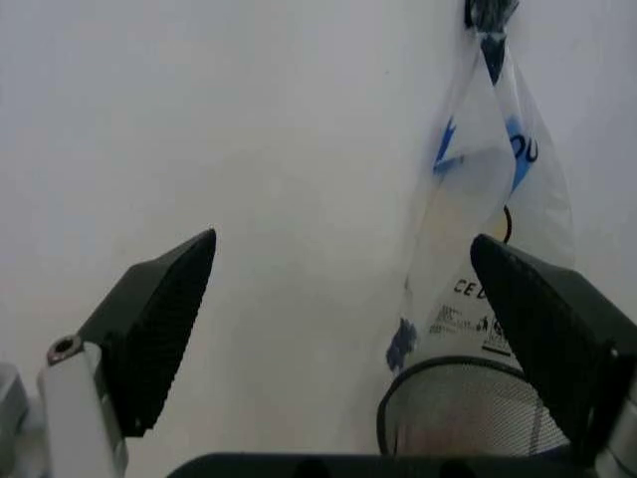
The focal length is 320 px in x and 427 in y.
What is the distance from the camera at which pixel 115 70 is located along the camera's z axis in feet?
1.090

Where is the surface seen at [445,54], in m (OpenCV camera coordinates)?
(0.159, -0.173, 0.397)

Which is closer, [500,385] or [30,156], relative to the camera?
[30,156]

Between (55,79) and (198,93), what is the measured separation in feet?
0.451

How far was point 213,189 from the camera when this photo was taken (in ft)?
1.240

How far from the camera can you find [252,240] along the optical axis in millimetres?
400

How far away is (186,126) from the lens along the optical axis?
357mm

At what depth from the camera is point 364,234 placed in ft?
1.402

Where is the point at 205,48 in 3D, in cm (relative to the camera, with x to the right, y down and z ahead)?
(-11.8, -15.5, 34.4)

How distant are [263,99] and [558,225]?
413 mm

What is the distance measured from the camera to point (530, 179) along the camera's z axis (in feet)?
1.424

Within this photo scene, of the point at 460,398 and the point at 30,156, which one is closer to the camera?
the point at 30,156

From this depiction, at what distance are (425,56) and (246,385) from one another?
393 millimetres

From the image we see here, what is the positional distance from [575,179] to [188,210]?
54.4 cm

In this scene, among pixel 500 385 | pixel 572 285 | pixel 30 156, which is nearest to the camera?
pixel 572 285

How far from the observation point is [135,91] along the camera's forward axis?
340 mm

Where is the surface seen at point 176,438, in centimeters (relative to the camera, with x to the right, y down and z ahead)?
(-18.9, 20.0, 43.7)

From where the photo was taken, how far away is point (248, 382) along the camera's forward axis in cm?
44.0

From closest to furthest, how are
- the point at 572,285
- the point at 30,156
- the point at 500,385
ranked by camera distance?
1. the point at 572,285
2. the point at 30,156
3. the point at 500,385

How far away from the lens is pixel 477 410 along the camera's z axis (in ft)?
1.562

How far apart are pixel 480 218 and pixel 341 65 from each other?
20.5 cm

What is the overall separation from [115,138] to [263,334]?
242 mm
